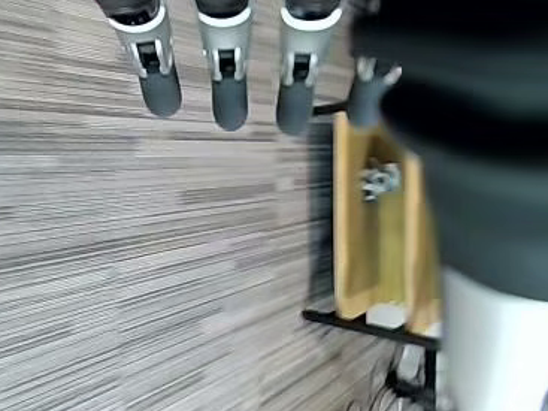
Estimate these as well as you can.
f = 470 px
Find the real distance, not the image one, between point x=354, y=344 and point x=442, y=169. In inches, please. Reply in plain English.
Going straight from point x=354, y=344 to point x=442, y=169 covers 57.0 inches.
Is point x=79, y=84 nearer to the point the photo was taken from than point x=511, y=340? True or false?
false
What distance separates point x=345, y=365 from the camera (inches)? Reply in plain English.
Along the camera's viewing axis, point x=345, y=365 is 54.9 inches out.
